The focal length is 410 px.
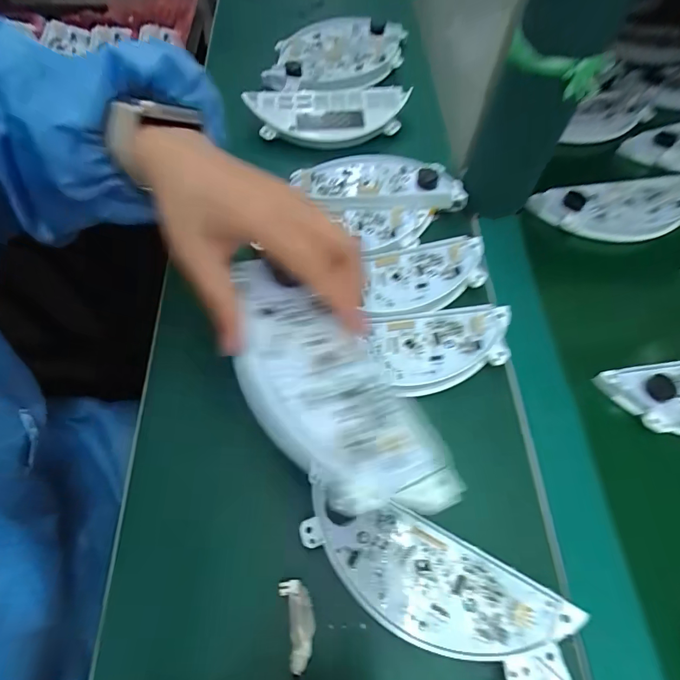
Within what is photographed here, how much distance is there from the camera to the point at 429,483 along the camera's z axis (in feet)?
0.662

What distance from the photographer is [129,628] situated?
28.9 cm

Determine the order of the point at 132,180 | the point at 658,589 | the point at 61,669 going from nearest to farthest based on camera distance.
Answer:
the point at 132,180 < the point at 61,669 < the point at 658,589

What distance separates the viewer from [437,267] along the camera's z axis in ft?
1.212

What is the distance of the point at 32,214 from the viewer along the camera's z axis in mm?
319

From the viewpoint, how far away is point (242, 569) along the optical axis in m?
0.307

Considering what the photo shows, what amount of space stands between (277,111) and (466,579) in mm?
487

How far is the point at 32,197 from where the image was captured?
0.305 metres

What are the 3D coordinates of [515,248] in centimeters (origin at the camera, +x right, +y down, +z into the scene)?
(18.4, -9.6, 43.3)

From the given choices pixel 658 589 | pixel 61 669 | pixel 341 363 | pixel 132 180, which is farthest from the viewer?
pixel 658 589

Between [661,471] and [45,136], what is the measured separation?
0.595 meters

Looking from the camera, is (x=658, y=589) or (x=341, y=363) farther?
(x=658, y=589)

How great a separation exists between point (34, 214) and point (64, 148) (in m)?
0.109

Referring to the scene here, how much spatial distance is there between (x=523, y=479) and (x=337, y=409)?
0.324 metres

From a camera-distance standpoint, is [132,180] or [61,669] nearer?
[132,180]

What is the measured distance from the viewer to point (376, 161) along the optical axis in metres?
0.431

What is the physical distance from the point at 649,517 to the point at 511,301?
0.867ft

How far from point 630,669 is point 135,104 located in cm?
60.9

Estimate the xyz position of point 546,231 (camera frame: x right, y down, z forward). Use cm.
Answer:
(21.6, -11.3, 43.4)

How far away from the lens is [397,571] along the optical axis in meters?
0.258

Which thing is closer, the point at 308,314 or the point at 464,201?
the point at 308,314

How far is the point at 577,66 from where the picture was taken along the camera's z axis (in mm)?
280

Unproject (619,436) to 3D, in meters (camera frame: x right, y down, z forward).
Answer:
(0.303, 0.104, 0.448)
